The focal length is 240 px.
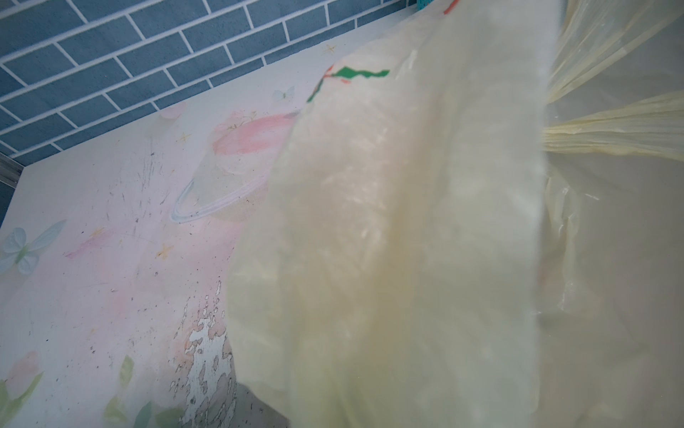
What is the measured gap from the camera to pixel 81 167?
1.430 ft

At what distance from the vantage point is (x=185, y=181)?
1.242 ft

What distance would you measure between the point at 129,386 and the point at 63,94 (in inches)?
19.72

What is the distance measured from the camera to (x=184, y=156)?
1.335ft

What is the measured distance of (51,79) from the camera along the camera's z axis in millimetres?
409

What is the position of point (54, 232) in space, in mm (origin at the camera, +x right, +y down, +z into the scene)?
(-433, 1, 370)

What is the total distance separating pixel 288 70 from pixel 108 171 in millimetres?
365

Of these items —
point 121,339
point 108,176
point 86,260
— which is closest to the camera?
point 121,339

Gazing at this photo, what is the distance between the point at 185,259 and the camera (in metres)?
0.312

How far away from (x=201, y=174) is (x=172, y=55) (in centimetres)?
25.8

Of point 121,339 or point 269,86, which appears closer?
point 121,339

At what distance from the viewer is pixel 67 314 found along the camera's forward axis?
0.986ft

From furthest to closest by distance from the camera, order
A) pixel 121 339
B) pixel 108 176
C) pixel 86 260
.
1. pixel 108 176
2. pixel 86 260
3. pixel 121 339

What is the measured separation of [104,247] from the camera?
342 mm

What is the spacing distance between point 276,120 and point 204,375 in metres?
0.353

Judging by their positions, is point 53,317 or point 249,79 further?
point 249,79

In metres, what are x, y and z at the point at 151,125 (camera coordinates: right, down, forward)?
(-0.354, -0.191, 0.465)

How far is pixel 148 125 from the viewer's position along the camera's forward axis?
466 millimetres

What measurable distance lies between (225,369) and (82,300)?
0.227 meters

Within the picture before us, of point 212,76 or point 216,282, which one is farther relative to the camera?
point 212,76

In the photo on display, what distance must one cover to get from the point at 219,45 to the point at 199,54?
4.1 cm

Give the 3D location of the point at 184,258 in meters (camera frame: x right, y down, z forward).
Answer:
(-0.196, 0.034, 0.313)

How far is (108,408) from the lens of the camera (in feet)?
0.799
